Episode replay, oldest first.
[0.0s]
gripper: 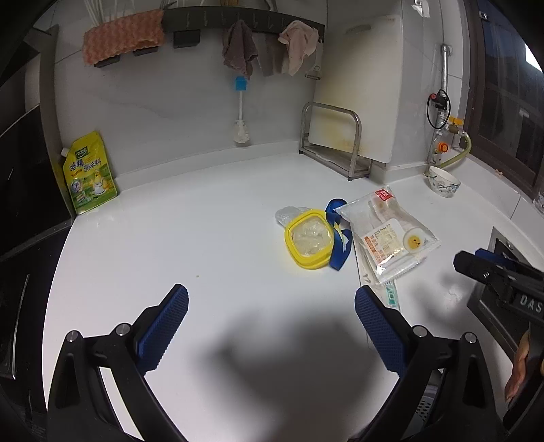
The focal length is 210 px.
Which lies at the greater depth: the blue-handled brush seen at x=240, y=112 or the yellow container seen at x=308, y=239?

The blue-handled brush.

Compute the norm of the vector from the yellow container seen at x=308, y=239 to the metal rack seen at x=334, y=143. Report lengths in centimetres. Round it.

35 centimeters.

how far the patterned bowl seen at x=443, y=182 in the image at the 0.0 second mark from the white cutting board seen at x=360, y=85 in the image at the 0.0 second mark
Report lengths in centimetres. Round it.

35 centimeters.

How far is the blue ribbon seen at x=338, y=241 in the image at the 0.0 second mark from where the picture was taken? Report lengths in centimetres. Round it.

23 centimeters.

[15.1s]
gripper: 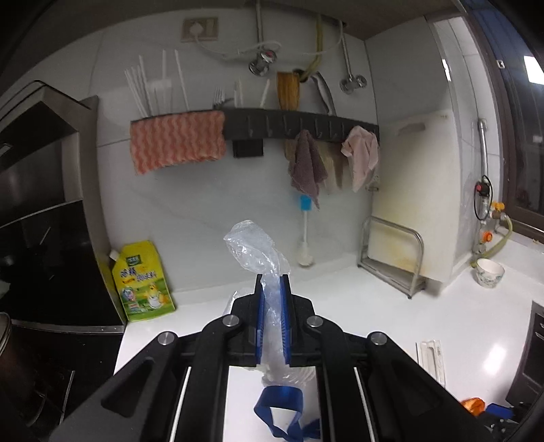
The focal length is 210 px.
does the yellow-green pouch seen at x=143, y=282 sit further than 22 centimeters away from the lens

Yes.

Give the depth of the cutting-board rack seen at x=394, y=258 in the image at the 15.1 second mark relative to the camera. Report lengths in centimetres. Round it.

47 centimeters.

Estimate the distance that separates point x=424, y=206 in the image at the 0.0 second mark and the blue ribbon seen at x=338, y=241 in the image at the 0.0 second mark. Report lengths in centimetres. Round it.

35 centimeters.

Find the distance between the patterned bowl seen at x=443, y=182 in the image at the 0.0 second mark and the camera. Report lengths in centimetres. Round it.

43 centimeters.

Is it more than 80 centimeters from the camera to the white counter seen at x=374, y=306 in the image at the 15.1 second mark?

No.

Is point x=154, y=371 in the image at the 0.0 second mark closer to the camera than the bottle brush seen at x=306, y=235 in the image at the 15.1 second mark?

Yes.

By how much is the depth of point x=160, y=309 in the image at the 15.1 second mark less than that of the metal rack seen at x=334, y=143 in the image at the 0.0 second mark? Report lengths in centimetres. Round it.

8 centimeters.

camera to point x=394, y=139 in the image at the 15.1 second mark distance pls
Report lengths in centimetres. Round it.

47 centimeters.

